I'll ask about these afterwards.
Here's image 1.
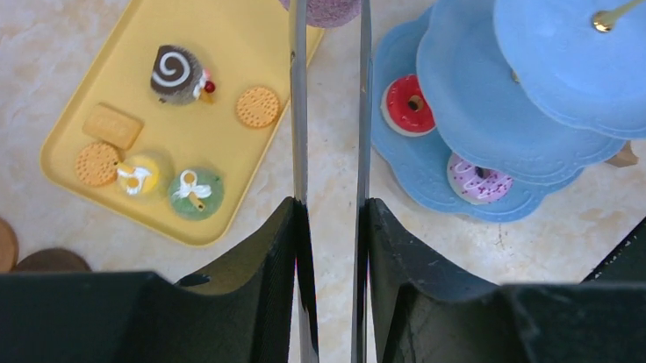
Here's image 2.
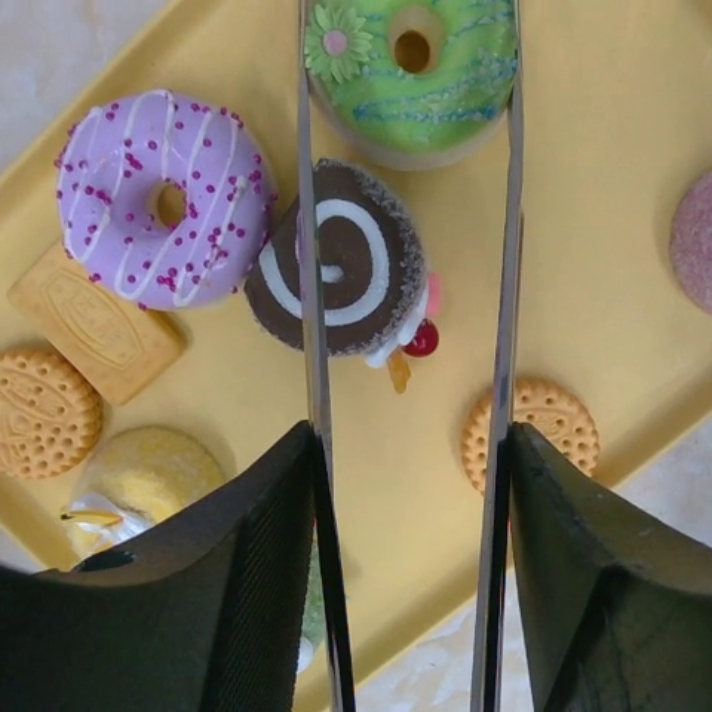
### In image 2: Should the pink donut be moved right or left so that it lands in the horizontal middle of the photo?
Right

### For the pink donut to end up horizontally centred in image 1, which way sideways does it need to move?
Left

